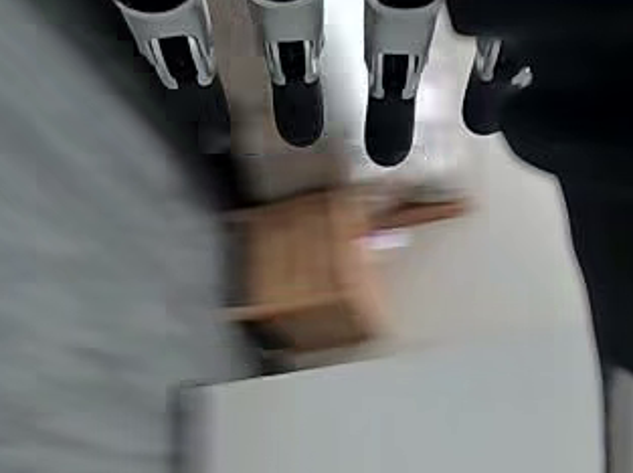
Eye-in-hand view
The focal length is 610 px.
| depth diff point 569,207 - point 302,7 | -8.4cm. |
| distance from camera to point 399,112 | 19.0cm. |
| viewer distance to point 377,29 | 16.4cm. |
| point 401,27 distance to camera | 16.2cm. |
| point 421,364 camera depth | 110.7cm. |
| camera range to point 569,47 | 6.5cm. |
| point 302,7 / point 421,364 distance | 101.0cm. |
